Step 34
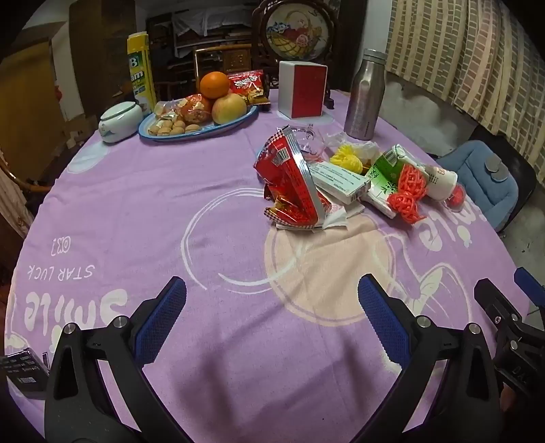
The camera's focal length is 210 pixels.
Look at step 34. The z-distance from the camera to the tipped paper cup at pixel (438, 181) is 244 mm.
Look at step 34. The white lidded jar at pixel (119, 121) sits 391 mm from the camera.
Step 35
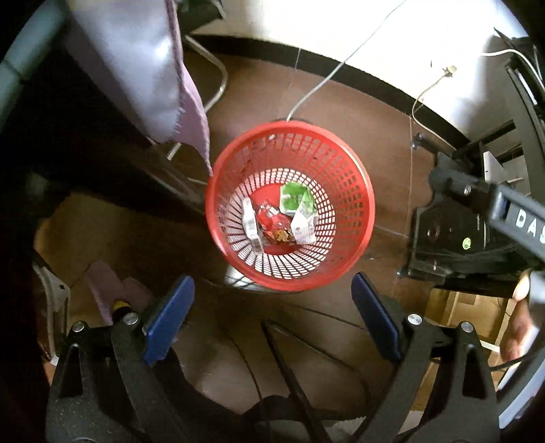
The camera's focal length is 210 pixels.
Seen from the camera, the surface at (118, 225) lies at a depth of 645 mm.
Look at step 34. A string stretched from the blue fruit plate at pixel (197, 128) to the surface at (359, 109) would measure 349 mm.
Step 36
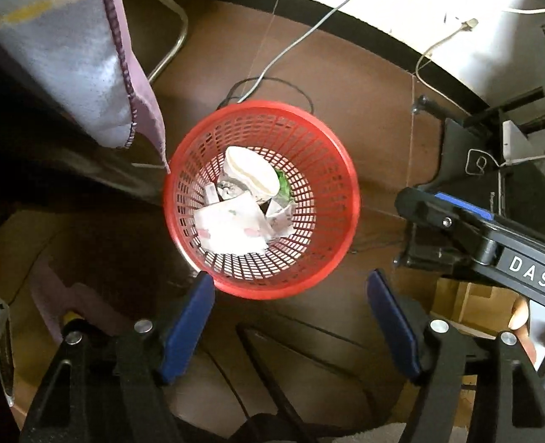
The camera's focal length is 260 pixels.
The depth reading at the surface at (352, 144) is 759 mm.
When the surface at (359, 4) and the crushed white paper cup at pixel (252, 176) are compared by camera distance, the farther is the surface at (359, 4).
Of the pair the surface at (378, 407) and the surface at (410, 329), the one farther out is the surface at (378, 407).
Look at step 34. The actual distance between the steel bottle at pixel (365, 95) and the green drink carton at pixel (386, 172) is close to 202 mm.
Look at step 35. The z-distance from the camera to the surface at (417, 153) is 769 mm.
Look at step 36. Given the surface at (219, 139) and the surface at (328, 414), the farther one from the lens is the surface at (328, 414).
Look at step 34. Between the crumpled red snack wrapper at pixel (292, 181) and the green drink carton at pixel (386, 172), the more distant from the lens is the green drink carton.
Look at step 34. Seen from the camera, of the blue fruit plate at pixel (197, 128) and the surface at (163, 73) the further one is the surface at (163, 73).
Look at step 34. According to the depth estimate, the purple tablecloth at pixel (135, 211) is 265 mm from the camera.
